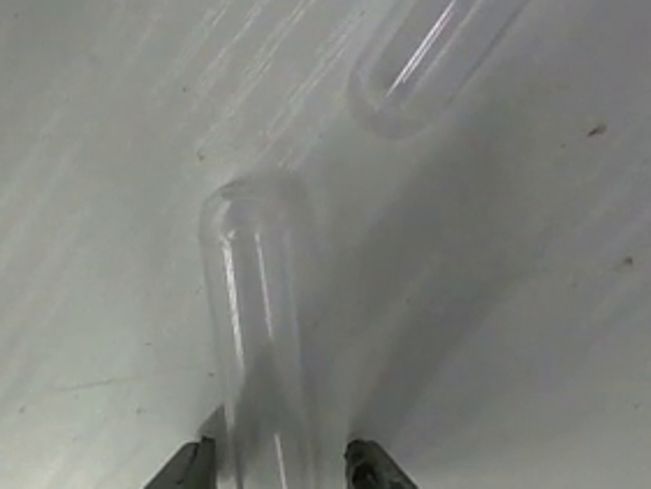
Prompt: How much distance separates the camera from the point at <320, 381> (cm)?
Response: 14.2 cm

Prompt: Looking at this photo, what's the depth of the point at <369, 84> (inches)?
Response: 4.9 in

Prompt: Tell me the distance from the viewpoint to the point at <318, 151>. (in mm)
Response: 127 mm

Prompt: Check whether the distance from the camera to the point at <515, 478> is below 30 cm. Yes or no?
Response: Yes

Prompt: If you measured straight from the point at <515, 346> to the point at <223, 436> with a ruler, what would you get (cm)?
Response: 4.9 cm

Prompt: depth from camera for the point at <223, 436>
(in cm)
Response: 14.6 cm

